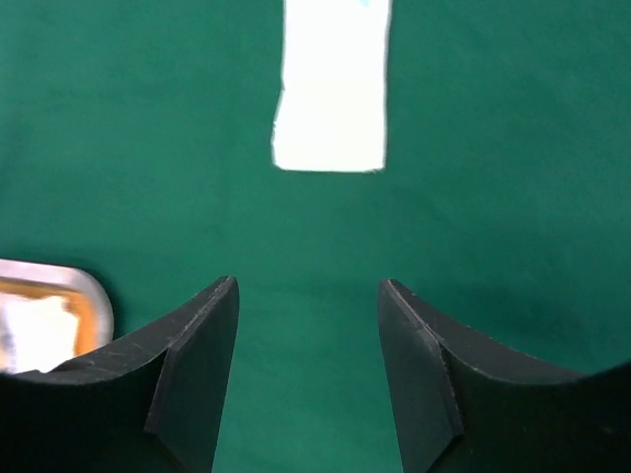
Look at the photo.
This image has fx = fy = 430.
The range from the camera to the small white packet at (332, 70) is 24.0 centimetres.
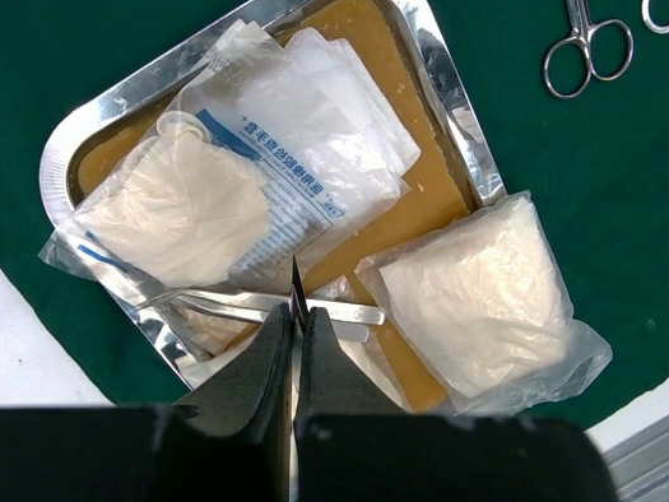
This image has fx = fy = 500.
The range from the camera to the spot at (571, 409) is 33.1 centimetres.
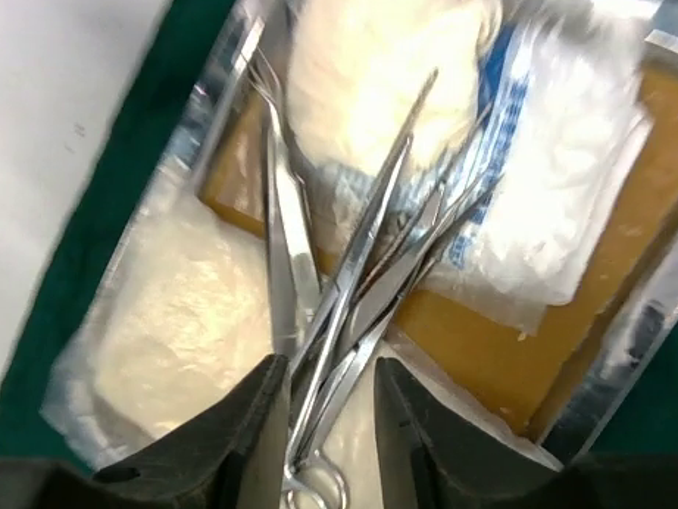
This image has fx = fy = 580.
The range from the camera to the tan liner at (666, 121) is 18.6 centimetres.
